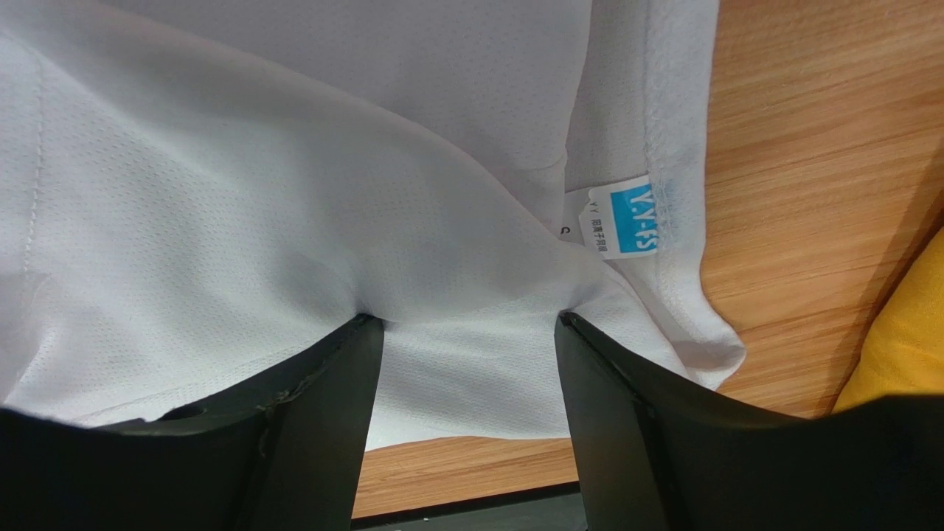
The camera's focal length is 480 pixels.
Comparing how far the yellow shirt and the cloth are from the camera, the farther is the yellow shirt.
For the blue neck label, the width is 2.0 cm.
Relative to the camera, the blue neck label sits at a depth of 12.5 cm.
